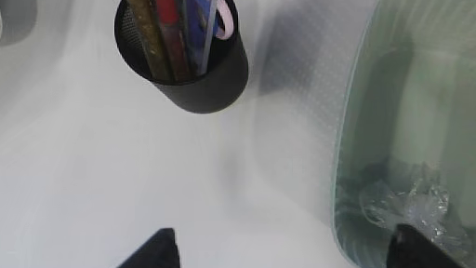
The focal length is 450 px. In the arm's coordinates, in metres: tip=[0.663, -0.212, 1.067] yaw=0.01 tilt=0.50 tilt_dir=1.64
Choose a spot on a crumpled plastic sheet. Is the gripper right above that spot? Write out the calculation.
Crumpled plastic sheet: at (410, 207)
Spot straight below the gripper: (284, 195)
Error right in the image ≈ 0.097 m
Error up in the image ≈ -0.007 m
Image right, in the arm's axes = (cos(yaw), sin(yaw)) = (cos(0.01), sin(0.01)) = (1.000, 0.010)
Image up, in the arm's axes = (-sin(yaw), cos(yaw)) = (-0.010, 1.000)
Move = error right × image right + error up × image up = 0.097 × (1.000, 0.010) + (-0.007) × (-0.010, 1.000) = (0.097, -0.006) m
New position = tip + move = (0.663, -0.212) + (0.097, -0.006) = (0.760, -0.218) m
Distance to move = √(0.097² + (-0.006)²) = 0.097 m
Lined up (within 0.02 m)? 0.097 ≥ 0.02, so no
